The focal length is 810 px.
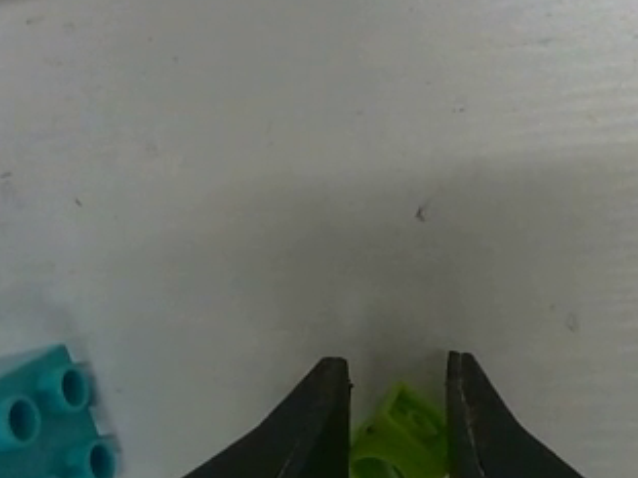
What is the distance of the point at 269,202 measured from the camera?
0.15 metres

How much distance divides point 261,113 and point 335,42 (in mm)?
19

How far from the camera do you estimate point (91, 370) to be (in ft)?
0.56

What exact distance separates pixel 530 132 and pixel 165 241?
7.2cm

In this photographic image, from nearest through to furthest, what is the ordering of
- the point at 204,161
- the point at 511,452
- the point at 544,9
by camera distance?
the point at 511,452
the point at 544,9
the point at 204,161

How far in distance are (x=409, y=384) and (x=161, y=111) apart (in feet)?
0.23

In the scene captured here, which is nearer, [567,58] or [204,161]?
[567,58]

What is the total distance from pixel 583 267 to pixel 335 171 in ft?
0.16

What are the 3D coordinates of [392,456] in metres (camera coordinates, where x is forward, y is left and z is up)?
(0.144, -0.013, -0.039)

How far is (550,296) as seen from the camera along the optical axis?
14.2 centimetres

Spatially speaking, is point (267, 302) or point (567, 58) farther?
point (267, 302)

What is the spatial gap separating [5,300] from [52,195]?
0.083 ft

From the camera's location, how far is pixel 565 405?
0.14 m

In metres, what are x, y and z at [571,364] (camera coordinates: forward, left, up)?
(0.143, -0.046, -0.023)

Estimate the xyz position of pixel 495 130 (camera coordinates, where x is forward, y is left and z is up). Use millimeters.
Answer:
(139, -31, 19)

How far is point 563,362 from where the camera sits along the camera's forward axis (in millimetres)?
144

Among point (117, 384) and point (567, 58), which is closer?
point (567, 58)

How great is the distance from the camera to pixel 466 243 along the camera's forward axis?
0.14m

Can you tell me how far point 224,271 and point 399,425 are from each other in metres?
0.04

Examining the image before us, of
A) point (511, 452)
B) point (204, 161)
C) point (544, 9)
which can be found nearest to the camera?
point (511, 452)

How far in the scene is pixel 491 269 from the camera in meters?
0.14

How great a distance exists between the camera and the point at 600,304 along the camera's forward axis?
140 mm

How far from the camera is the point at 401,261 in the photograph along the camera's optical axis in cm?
14.9
